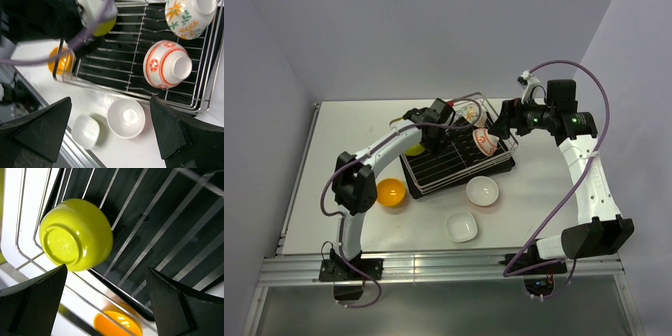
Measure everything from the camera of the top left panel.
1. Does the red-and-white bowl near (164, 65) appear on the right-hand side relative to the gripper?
yes
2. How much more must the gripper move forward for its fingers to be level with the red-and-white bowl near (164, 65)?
It's 12.7 cm.
